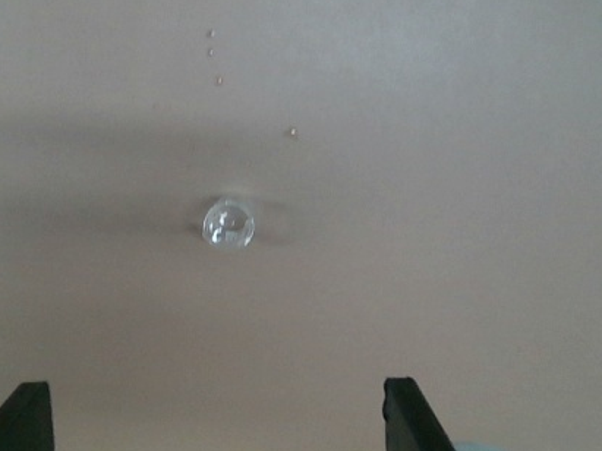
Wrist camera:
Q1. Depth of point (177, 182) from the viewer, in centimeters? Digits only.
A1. 61.6

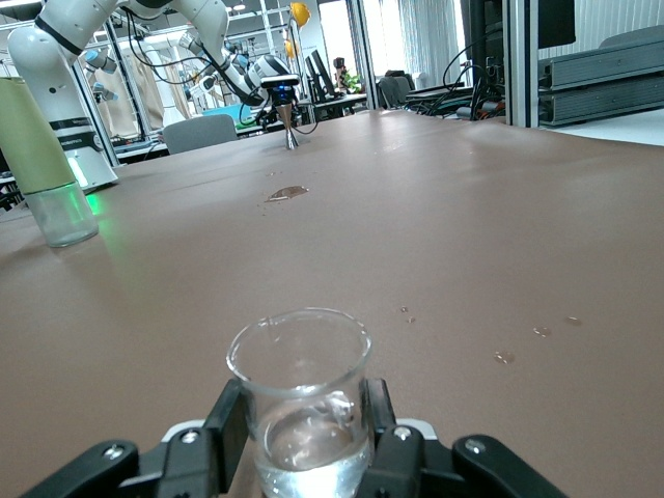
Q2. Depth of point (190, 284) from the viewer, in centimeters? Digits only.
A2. 37.1

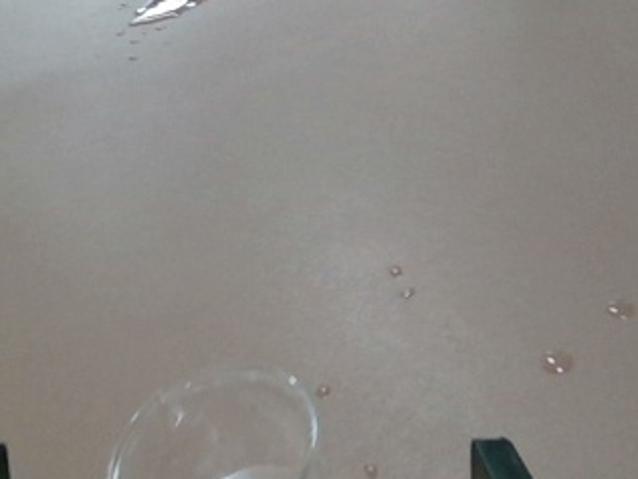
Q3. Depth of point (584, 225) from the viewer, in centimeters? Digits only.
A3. 30.1

